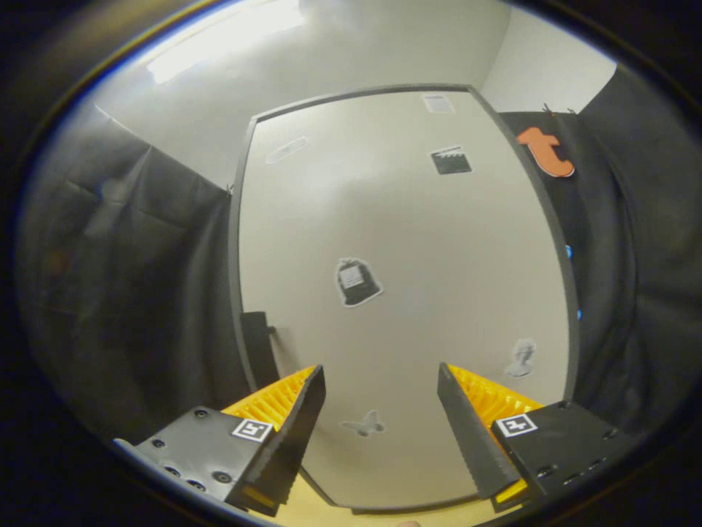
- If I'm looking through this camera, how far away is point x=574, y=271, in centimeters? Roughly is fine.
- Point x=574, y=271 sits about 54 cm away.
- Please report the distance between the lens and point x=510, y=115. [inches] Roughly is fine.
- Around 27 in.
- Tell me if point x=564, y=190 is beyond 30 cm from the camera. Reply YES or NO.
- YES
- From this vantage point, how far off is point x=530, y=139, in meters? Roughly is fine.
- 0.63 m from the camera.
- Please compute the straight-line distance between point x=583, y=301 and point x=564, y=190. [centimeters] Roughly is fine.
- 46 cm or so.
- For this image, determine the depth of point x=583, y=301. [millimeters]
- I'd estimate 510 mm.
